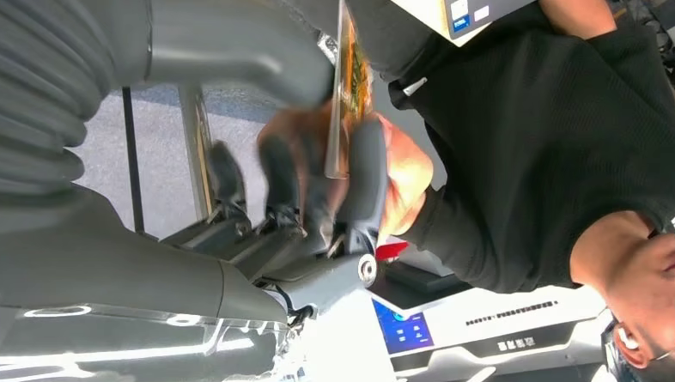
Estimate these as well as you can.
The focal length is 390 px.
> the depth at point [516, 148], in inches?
23.4 in.
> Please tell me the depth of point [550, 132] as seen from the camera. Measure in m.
0.580 m.
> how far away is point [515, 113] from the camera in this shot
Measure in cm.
59.2 cm.
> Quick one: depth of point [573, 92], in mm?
571 mm.
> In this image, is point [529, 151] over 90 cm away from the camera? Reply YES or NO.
NO.
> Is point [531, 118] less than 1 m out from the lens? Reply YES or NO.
YES.
